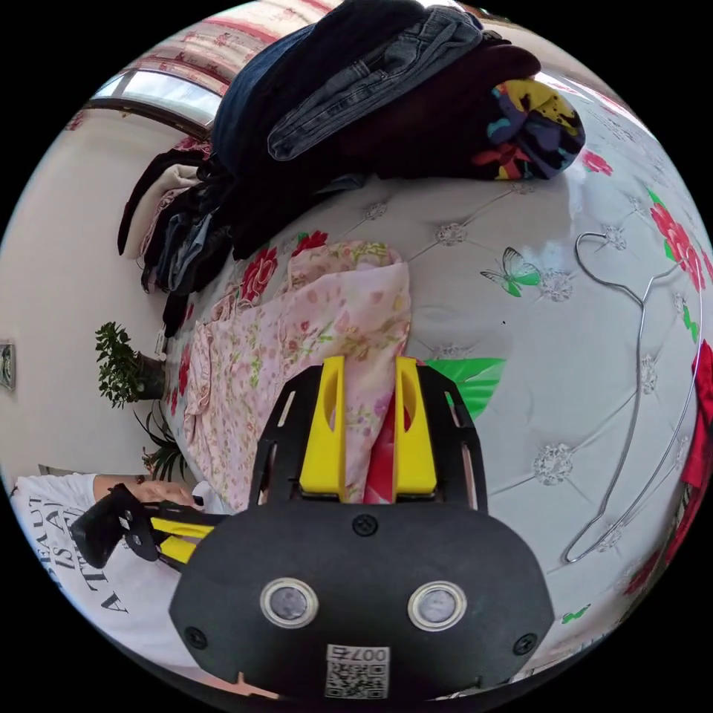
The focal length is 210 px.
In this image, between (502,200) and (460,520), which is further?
(502,200)

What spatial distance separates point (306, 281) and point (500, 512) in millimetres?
338

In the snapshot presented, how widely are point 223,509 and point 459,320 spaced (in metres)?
0.56

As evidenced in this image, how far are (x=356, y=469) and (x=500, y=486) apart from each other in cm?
12.5

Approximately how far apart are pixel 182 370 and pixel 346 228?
2.697 ft

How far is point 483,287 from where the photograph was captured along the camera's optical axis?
0.530ft

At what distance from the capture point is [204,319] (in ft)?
1.89

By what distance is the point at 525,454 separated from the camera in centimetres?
12.0

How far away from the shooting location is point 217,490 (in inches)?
13.23

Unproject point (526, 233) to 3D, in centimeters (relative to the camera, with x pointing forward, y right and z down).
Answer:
(14.1, 16.7, -12.8)

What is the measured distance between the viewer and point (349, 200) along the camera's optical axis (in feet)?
0.94

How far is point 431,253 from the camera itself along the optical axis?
195 mm

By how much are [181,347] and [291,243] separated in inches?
30.45

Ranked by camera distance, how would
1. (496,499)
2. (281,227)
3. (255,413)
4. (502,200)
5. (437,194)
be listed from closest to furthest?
1. (496,499)
2. (502,200)
3. (437,194)
4. (255,413)
5. (281,227)

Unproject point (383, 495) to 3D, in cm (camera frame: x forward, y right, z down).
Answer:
(17.5, 2.6, 12.7)

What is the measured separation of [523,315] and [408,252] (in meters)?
0.14

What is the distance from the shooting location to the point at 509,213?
0.15 meters

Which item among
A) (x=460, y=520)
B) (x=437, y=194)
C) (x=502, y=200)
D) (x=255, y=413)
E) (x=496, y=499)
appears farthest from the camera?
(x=255, y=413)

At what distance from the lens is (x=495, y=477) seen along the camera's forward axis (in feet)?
0.42

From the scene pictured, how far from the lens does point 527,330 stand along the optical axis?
0.14 m

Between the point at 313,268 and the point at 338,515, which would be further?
the point at 313,268

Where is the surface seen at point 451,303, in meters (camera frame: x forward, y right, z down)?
(0.176, 0.088, -0.055)
